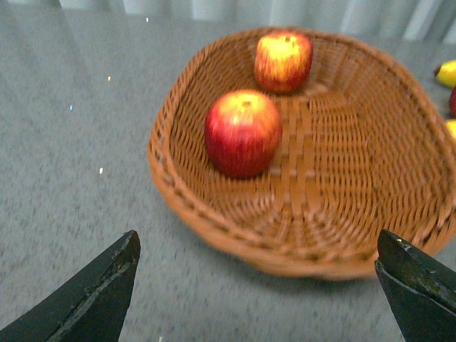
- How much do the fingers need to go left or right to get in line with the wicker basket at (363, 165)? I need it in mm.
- Right: 124 millimetres
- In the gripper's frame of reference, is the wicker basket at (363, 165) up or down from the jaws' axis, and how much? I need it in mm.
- Down: 61 millimetres
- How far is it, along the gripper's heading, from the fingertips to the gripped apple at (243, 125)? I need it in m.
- 0.138 metres
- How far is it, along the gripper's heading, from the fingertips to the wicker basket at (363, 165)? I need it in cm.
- 16.7 centimetres
